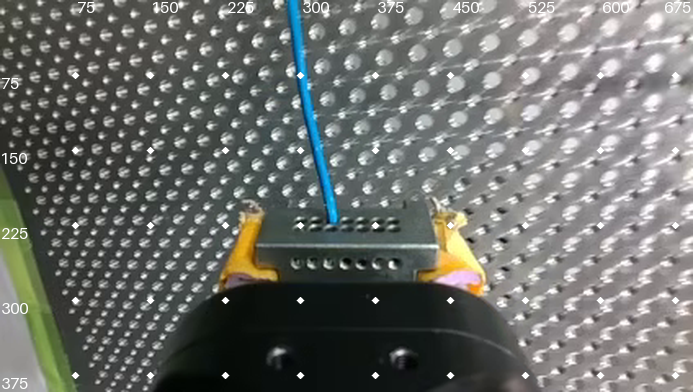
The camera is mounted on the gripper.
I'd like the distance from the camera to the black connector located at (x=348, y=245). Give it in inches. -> 4.3 in.
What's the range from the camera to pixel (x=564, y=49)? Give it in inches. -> 11.1 in.
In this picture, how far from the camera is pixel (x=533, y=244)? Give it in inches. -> 12.7 in.
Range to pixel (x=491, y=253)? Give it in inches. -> 13.2 in.
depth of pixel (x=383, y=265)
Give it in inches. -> 4.3 in.
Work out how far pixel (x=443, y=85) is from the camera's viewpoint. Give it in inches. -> 12.2 in.
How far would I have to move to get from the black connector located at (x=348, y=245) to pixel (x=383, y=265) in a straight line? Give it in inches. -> 0.4 in.
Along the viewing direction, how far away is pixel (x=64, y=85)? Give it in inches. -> 16.0 in.
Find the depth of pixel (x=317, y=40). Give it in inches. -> 12.9 in.
